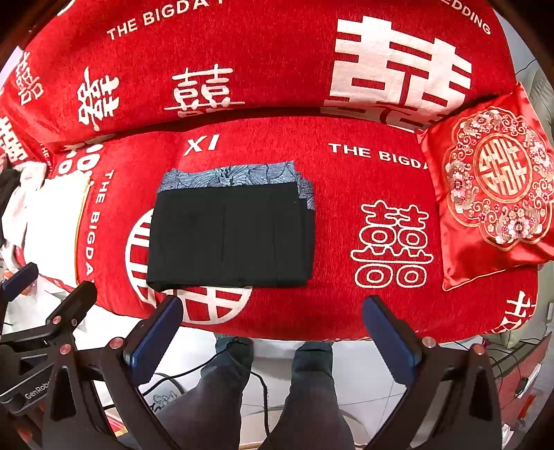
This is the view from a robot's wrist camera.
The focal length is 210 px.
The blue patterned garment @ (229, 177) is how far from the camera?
Its depth is about 34.6cm.

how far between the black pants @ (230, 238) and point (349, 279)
It's about 22.2cm.

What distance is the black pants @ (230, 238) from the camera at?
The black pants @ (230, 238) sits about 32.3cm away.

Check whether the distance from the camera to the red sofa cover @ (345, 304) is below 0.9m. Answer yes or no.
yes

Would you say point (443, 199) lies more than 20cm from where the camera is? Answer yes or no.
yes

